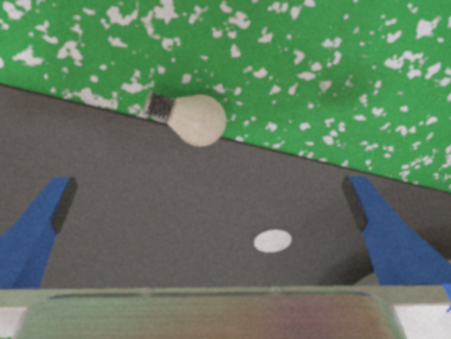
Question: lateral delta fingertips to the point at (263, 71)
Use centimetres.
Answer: Right 2.5 cm

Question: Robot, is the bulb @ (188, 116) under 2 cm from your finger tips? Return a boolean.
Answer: False

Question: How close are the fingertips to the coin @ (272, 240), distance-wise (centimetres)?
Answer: 12.1 cm

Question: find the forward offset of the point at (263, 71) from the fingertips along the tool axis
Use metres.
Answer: 0.045 m

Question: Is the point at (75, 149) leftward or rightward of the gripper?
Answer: Left

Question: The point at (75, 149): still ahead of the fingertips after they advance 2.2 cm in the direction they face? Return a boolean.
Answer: True

